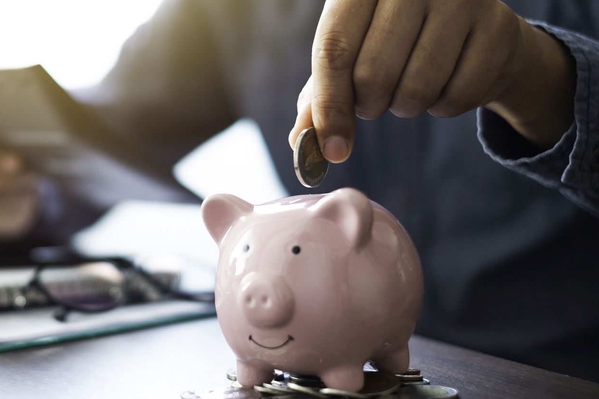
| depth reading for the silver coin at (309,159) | 508 millimetres |
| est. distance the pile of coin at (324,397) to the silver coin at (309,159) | 108 millimetres |
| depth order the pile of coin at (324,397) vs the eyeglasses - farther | The eyeglasses |
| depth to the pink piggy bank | 480 millimetres |
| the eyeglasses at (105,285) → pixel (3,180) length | 210 millimetres |
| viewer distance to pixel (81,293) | 722 millimetres |
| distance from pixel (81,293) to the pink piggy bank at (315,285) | 271 millimetres |
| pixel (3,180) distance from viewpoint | 917 millimetres |
